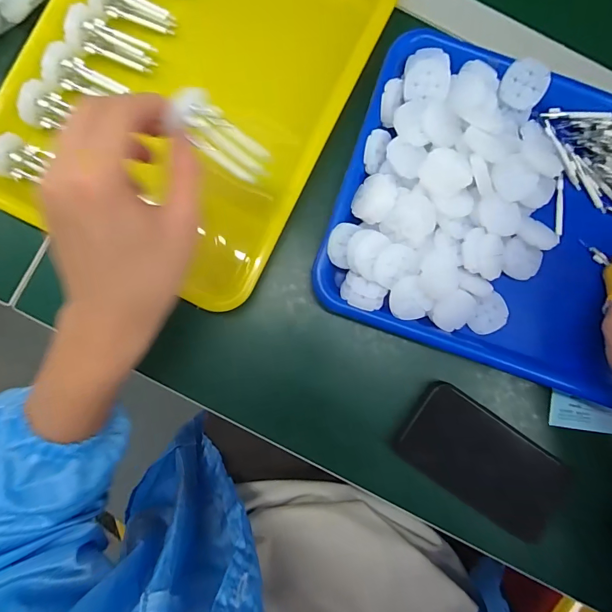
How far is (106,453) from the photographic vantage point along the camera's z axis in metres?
0.290

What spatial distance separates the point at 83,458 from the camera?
273 millimetres

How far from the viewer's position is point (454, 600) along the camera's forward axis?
348mm

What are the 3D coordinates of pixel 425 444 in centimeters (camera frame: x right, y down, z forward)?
(10.1, 11.7, 33.3)

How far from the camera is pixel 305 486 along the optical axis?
0.437 m

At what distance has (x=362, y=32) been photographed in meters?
0.333

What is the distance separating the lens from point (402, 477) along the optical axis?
0.333 m

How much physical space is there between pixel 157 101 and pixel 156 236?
0.271 feet

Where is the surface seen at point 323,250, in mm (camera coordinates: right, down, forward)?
(14, -45, 317)

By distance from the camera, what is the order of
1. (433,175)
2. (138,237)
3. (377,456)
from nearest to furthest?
1. (138,237)
2. (433,175)
3. (377,456)

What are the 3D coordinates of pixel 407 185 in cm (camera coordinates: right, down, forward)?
(8.4, -9.9, 32.3)

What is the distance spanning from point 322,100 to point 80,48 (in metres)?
0.202

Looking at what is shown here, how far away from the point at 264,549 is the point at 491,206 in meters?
0.377

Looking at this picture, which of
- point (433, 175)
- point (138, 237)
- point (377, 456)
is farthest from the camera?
point (377, 456)

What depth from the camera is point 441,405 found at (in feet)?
1.091

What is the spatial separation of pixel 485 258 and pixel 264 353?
0.661ft

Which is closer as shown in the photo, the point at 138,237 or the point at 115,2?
the point at 138,237

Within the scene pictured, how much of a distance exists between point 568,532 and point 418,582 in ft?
0.448

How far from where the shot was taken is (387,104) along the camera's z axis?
320 millimetres

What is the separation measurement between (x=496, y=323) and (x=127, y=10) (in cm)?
40.6

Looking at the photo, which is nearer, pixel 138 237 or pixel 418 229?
pixel 138 237

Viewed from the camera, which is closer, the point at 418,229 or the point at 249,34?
the point at 418,229

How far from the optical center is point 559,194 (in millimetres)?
342
